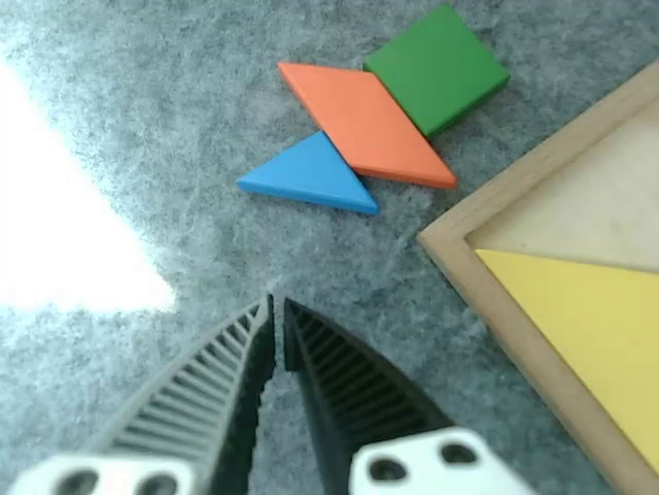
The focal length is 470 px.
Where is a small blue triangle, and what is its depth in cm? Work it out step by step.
Position in the image: (309, 175)
Opposite edges: (306, 202), (320, 131)
Size in pixels = √((320 − 306)² + (202 − 131)²) = 72 px
Actual size ≈ 2.3 cm
Depth = focal length × actual size / size in pixels = 470 × 2.3 / 72 = 15.0 cm
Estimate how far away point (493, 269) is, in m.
0.14
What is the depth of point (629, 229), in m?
0.14
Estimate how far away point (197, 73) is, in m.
0.16
